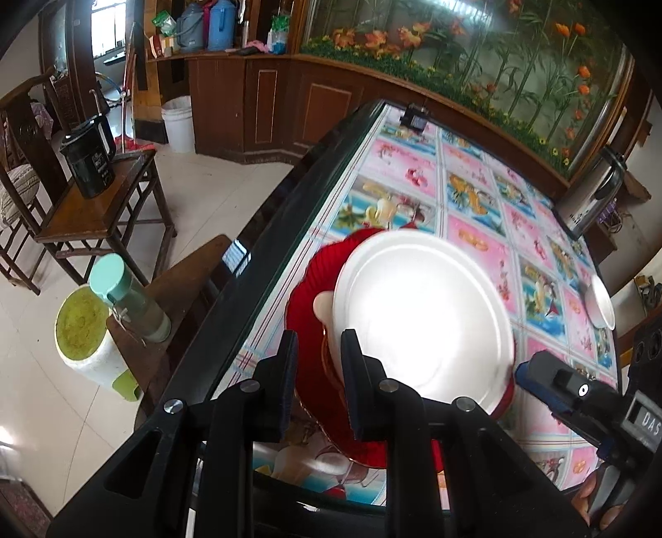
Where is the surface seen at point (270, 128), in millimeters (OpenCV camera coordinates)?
(-288, -869, 1358)

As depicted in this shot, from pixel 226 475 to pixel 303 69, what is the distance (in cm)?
150.1

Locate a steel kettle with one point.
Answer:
(590, 199)

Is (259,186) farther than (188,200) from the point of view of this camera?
Yes

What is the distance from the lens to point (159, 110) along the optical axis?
1337mm

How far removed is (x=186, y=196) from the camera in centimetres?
128.0

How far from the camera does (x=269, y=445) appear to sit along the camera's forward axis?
146 mm

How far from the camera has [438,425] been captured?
66 mm

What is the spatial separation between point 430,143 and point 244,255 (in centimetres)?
48.1

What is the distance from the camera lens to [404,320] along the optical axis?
0.176 metres

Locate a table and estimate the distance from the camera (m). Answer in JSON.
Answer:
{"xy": [476, 195], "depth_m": 0.391}

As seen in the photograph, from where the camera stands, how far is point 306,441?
0.152m

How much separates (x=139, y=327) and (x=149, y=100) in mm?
1946

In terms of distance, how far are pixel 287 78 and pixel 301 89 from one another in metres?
0.104

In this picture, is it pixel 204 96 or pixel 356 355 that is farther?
pixel 204 96

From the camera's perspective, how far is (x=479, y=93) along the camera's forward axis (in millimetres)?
881

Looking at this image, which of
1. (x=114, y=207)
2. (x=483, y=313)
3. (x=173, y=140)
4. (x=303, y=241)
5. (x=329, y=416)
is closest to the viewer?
(x=329, y=416)

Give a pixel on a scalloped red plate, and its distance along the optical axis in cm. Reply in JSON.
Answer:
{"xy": [308, 290], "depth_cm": 17.3}

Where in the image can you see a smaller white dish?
[600, 304]

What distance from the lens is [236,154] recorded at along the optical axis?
144.5cm

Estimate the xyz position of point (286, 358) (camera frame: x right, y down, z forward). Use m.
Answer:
(-0.012, 0.034, 0.096)

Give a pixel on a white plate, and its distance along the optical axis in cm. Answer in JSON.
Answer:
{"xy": [422, 311], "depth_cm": 17.9}
